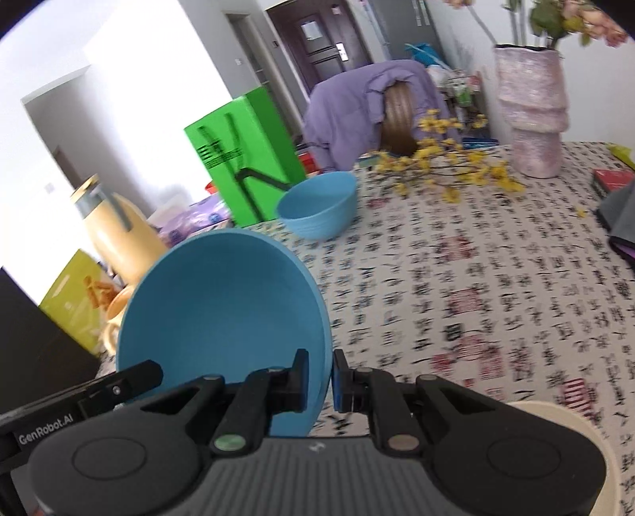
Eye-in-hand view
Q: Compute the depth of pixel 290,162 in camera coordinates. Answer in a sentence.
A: The range from the camera to pixel 290,162 is 572 mm.
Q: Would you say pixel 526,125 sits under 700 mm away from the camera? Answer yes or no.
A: Yes
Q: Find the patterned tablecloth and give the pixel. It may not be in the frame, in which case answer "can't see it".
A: 476,297
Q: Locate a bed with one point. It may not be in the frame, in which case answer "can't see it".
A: can't see it
